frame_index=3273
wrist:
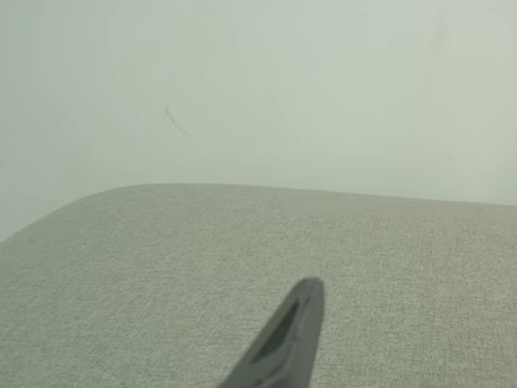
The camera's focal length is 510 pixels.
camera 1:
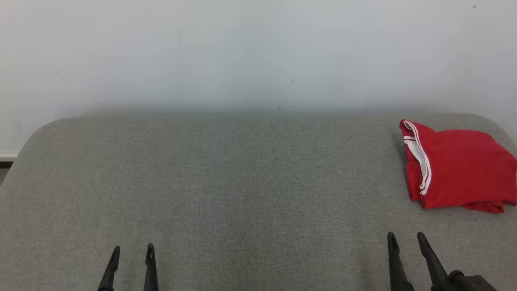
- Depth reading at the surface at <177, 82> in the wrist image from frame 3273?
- 26.5 inches.
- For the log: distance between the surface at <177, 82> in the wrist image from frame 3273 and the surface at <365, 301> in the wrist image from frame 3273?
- 17.6 inches.
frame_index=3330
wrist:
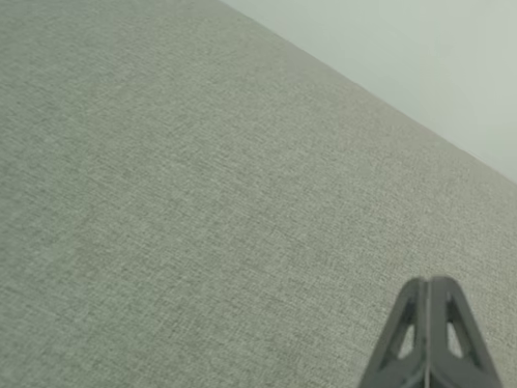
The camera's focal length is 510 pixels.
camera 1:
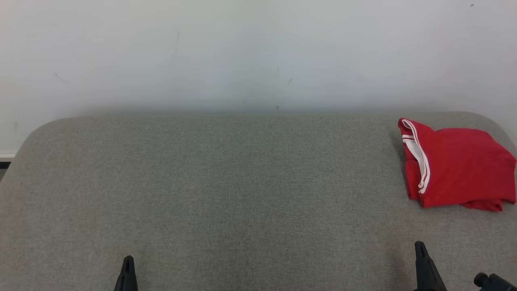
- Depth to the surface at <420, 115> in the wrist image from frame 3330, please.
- 23.7 inches.
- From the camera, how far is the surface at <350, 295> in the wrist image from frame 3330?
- 8.9 inches.
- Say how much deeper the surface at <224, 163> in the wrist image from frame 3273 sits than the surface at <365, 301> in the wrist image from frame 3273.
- 15.4 inches.
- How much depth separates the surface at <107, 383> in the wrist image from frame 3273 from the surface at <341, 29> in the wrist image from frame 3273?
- 12.7 inches.
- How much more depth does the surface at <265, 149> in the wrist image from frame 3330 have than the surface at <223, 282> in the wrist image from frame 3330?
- 3.2 inches.
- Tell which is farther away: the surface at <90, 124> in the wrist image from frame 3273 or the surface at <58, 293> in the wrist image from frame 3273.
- The surface at <90, 124> in the wrist image from frame 3273.
